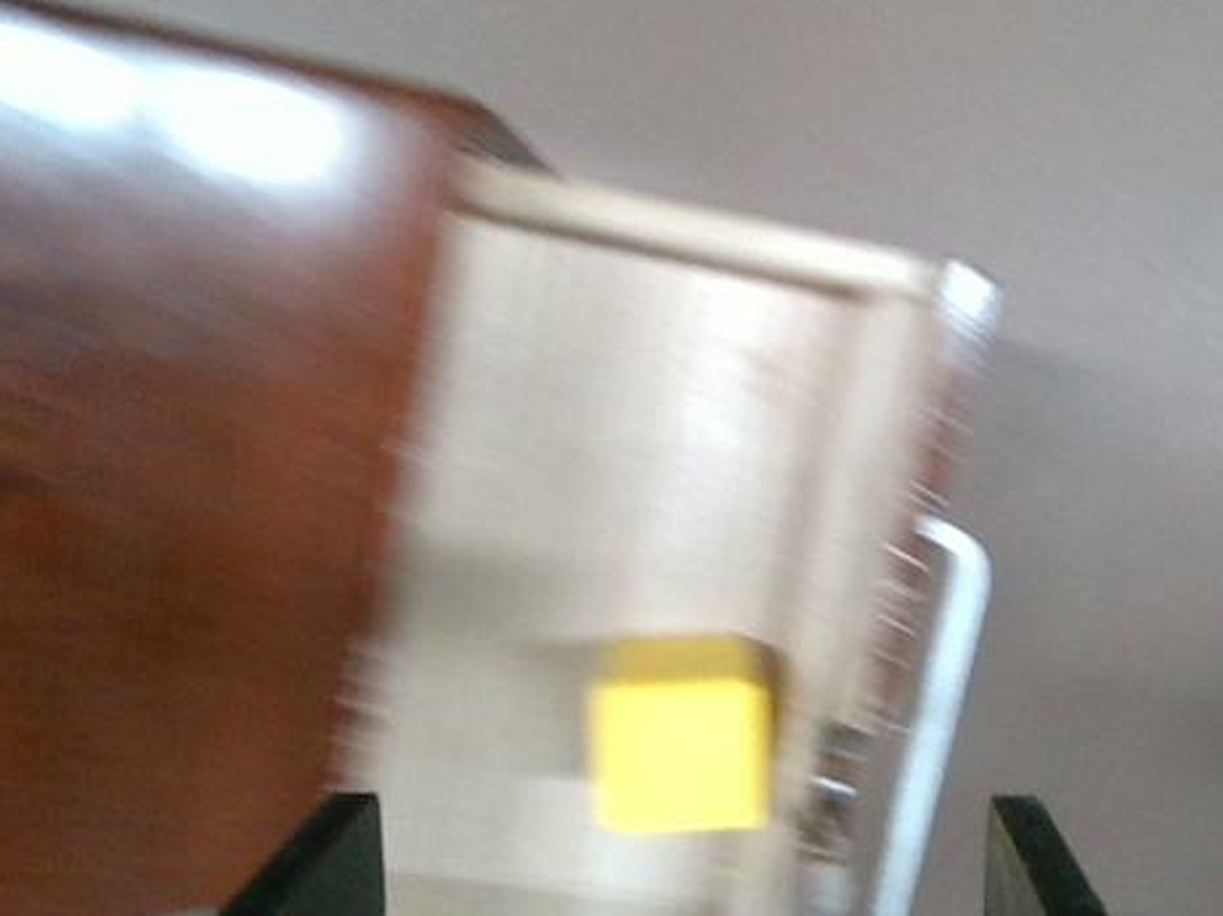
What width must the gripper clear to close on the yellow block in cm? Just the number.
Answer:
5.4
